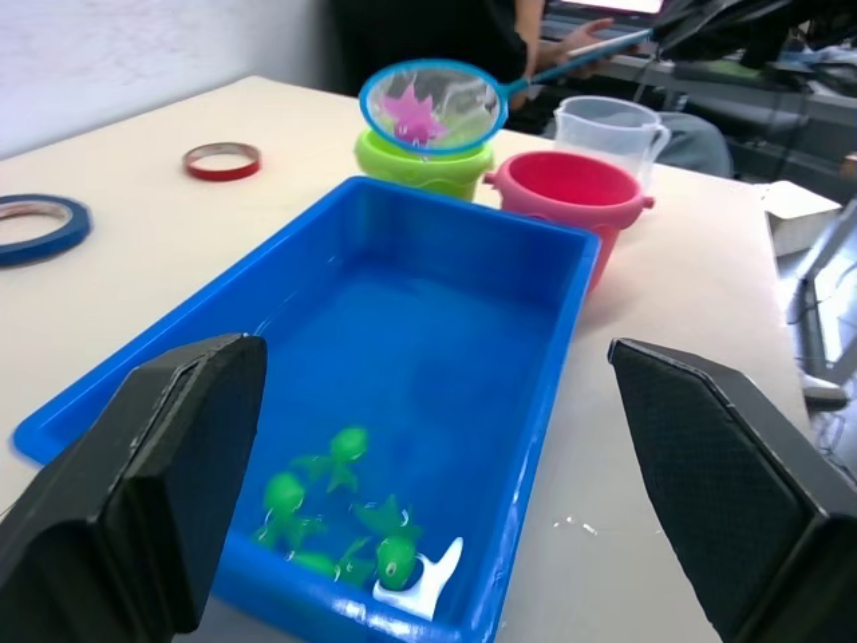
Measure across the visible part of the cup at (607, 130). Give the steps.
Actual size ≈ 11.4 cm
Opposite edges: (559, 108), (657, 154)
Size in the image = √((657 − 559)² + (154 − 108)²) = 108 px
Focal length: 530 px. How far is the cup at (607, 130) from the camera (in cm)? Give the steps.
Depth = focal length × actual size ÷ size in the image = 530 × 11.4 ÷ 108 = 55.9 cm
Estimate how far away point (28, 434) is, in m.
0.21
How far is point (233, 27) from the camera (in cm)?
84.6
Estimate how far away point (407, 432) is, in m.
0.29
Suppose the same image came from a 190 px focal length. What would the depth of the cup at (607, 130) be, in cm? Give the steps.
Depth = focal length × actual size ÷ size in the image = 190 × 11.4 ÷ 108 = 20.1 cm
